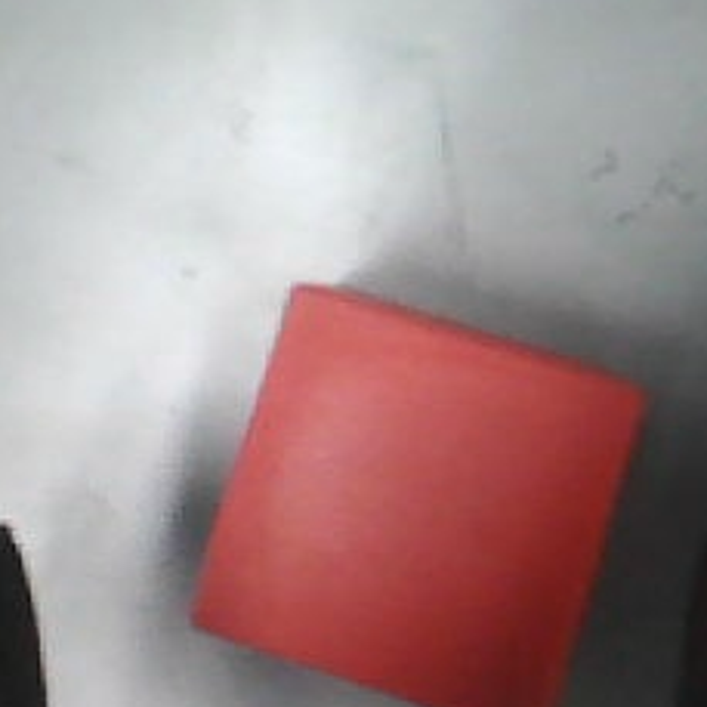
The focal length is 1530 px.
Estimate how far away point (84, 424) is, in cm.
17.9
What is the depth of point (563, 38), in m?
0.179
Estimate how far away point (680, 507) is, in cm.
17.6
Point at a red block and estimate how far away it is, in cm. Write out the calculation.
Position in the image: (418, 498)
Opposite edges: (243, 455), (597, 565)
Apparent span = sqrt((597 - 243)^2 + (565 - 455)^2) = 371 px
True span ≈ 3.4 cm
Distance from the camera = focal length * true span / apparent span = 1530 * 3.4 / 371 = 14.0 cm
